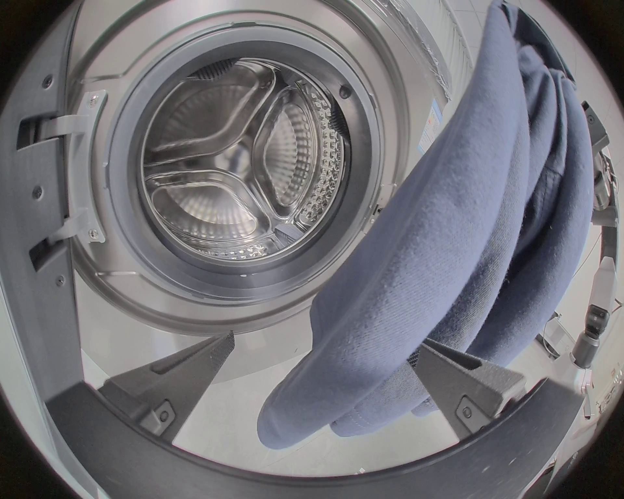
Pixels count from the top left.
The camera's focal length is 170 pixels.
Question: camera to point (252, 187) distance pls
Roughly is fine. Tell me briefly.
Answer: Measured from the camera, point (252, 187) is 426 mm away.

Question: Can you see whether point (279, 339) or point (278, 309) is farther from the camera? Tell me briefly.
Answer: Of point (279, 339) and point (278, 309), the one with the larger depth is point (279, 339).

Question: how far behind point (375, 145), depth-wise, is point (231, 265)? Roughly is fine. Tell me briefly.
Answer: From the camera, point (231, 265) is more distant than point (375, 145) by 57 mm.

